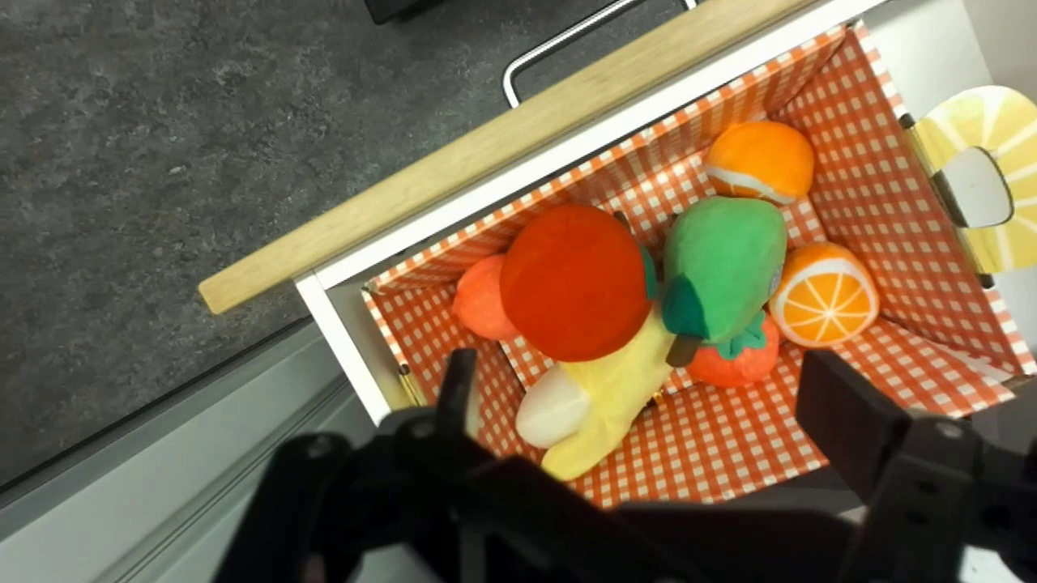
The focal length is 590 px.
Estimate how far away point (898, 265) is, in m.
0.304
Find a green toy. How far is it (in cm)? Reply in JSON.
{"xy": [725, 241], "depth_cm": 30.3}
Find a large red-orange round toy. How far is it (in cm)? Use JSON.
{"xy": [573, 274], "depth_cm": 28.8}
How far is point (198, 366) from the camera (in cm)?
134.1
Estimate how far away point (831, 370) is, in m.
0.141
